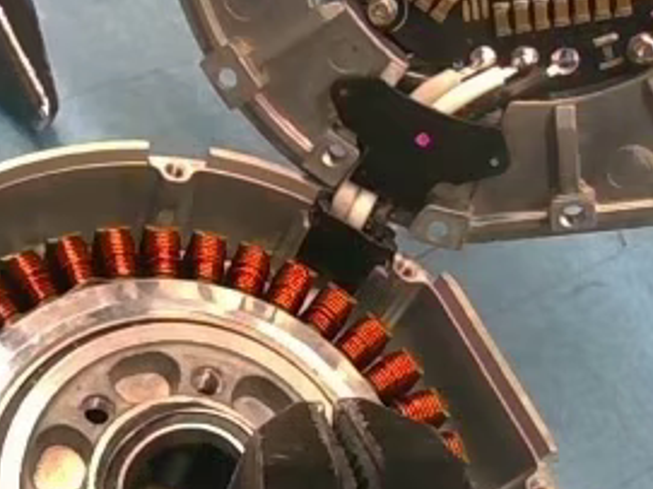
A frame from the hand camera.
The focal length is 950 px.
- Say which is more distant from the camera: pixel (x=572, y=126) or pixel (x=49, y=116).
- pixel (x=49, y=116)
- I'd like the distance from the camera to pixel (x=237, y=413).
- 113 millimetres
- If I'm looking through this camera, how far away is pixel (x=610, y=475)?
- 161 millimetres
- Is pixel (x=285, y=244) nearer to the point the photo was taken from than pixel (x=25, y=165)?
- no
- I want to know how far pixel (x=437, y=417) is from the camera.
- 127 millimetres
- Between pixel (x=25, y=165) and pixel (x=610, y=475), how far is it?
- 107 millimetres
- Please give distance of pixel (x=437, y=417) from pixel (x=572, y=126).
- 41 millimetres
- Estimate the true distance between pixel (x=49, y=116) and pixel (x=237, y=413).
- 76 millimetres
